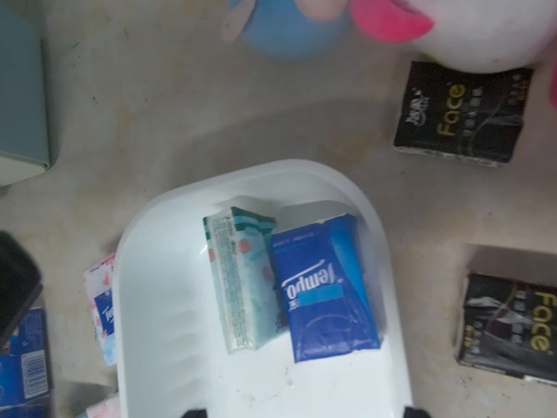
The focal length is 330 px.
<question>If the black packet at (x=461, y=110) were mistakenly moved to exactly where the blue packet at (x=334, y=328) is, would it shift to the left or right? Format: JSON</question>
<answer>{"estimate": "left"}</answer>
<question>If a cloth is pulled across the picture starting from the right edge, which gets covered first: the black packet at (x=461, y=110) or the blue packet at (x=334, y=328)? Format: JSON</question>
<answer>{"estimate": "the black packet"}</answer>
